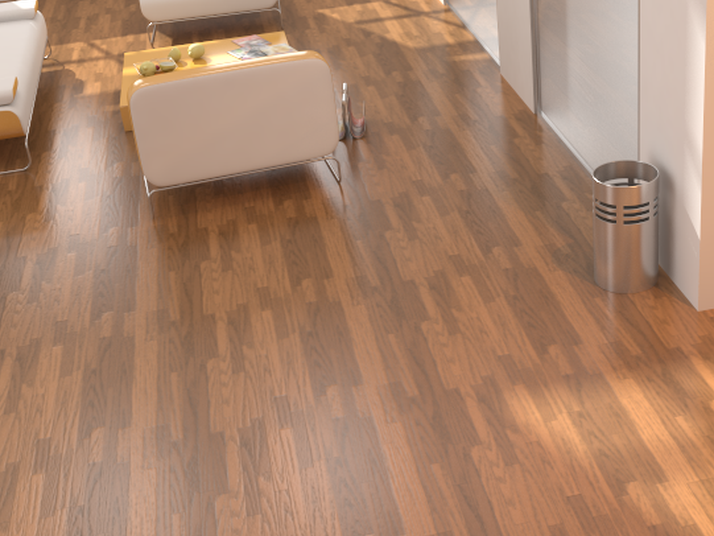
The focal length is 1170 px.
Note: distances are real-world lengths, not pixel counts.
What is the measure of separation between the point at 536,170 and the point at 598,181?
1.24 meters

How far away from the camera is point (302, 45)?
762cm

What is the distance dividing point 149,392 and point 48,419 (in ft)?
1.15

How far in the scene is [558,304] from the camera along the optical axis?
14.5 ft

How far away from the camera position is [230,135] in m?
5.33

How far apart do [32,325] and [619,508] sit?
2492mm

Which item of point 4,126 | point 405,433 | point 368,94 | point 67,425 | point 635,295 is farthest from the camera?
point 368,94

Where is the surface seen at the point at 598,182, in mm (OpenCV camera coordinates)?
(893, -315, 4279)

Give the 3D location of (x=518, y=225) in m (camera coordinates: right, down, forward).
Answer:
(0.70, -0.19, 5.03)

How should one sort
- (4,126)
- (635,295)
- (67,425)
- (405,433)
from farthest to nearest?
(4,126)
(635,295)
(67,425)
(405,433)

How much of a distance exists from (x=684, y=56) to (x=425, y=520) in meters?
1.82

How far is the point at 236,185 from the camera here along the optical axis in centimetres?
573

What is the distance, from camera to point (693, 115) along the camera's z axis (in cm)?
398

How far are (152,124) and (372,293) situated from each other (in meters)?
1.35

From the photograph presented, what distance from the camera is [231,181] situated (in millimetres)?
5776

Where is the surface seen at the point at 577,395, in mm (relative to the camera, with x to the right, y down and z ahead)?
(736, 425, 3887)

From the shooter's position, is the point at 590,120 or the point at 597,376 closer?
the point at 597,376

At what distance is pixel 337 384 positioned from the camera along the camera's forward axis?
13.5 ft

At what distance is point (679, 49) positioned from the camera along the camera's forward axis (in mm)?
4010

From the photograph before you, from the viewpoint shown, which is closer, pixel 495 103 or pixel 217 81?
pixel 217 81

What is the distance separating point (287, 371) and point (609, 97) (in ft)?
6.10

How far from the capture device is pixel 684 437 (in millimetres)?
3626

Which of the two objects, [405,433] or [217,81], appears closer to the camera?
[405,433]
